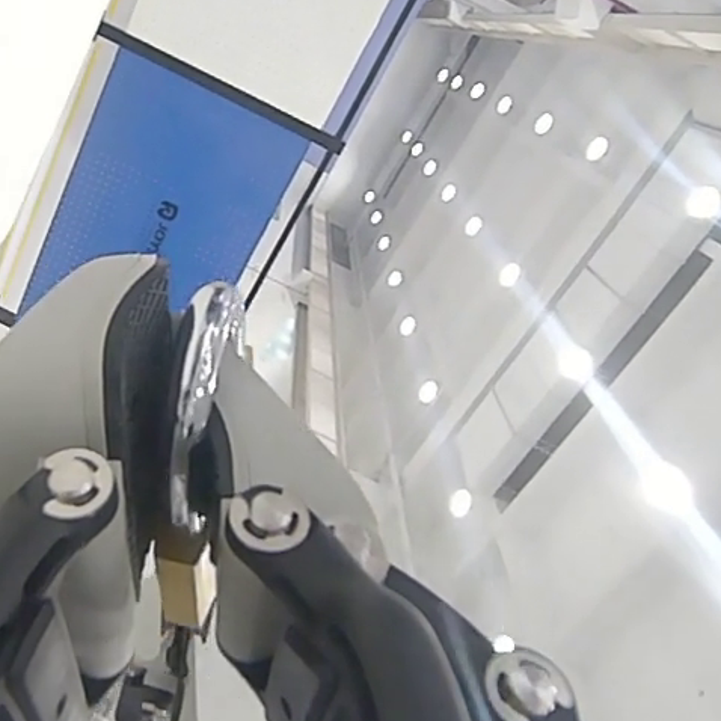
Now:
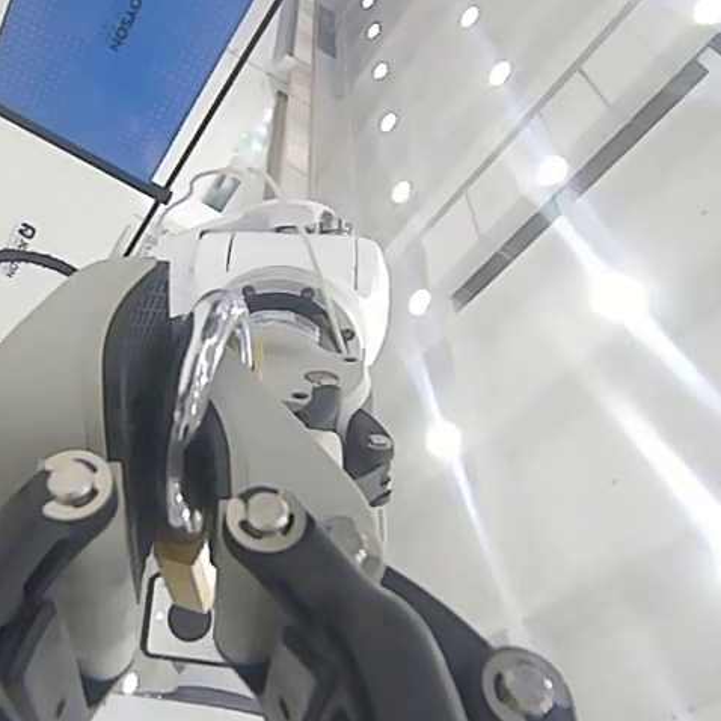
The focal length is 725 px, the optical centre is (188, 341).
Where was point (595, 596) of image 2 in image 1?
out of view
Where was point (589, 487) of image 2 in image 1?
[673, 699]
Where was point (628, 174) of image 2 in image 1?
[654, 361]
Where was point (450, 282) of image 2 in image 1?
[489, 481]
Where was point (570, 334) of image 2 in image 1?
[623, 529]
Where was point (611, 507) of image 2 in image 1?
out of view
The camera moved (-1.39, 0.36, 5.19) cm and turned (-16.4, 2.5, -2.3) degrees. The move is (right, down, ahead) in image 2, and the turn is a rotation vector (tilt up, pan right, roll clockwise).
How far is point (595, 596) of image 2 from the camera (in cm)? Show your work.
In image 1: out of view, so can't triangulate
Depth by eye ≈ 716.8 cm
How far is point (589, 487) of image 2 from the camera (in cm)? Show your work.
In image 1: (673, 699)
Lens distortion: too large to triangulate
Depth by eye ≈ 746.2 cm
